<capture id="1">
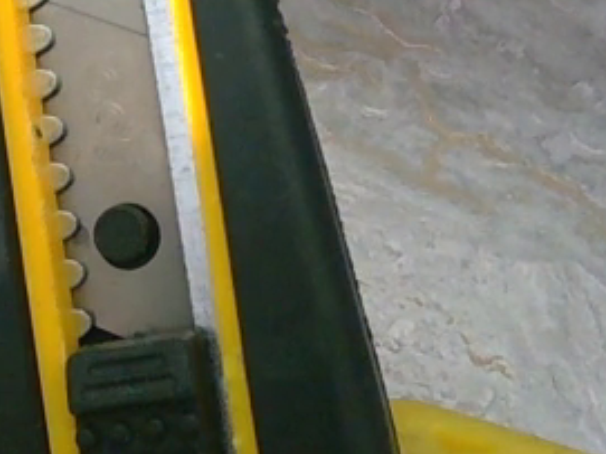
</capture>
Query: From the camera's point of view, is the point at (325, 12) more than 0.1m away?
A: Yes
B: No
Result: A
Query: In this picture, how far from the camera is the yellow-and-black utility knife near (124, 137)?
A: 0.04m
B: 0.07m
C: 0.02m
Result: B
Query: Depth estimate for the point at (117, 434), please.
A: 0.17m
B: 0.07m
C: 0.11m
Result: B
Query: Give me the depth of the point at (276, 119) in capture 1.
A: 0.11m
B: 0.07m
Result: B
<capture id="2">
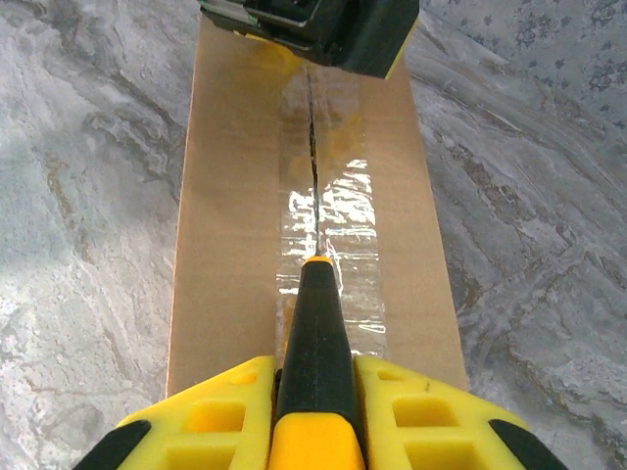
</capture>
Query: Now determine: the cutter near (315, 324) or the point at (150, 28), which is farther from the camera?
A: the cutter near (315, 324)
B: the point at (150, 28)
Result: B
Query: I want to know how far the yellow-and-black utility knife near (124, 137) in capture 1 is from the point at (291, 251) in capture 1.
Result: 0.02m.
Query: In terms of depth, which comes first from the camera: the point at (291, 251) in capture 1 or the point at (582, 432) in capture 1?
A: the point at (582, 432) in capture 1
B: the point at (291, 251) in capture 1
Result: B
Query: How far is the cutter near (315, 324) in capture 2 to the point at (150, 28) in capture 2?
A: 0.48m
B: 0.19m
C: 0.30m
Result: A
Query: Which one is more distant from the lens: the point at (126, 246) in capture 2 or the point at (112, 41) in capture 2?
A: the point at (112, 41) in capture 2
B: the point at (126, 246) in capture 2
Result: A
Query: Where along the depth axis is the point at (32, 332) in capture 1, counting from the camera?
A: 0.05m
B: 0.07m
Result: B
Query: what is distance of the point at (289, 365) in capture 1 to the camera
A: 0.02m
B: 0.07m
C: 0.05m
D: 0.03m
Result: B
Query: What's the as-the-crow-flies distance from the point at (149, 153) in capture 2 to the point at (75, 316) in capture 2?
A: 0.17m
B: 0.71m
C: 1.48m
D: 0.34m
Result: A
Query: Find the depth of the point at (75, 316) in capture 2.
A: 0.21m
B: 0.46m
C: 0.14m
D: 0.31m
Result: D
